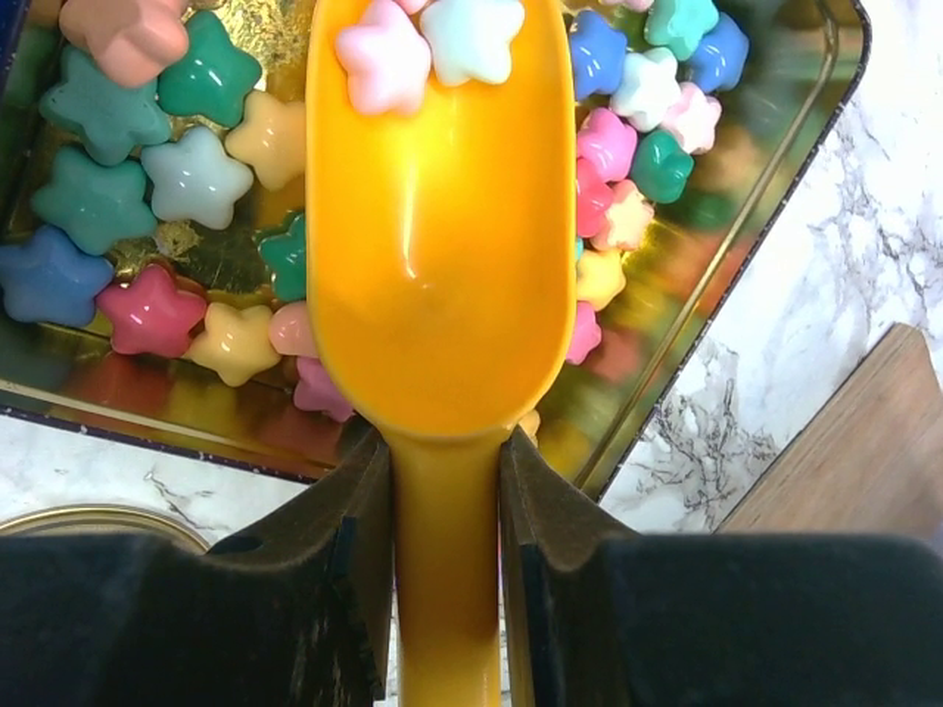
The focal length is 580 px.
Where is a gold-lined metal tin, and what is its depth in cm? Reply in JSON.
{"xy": [67, 519], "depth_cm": 16.6}
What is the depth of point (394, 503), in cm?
11.4
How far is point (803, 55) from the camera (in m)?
0.18
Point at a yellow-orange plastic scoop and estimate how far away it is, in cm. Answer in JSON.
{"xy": [439, 206], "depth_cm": 14.4}
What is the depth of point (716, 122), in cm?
19.0
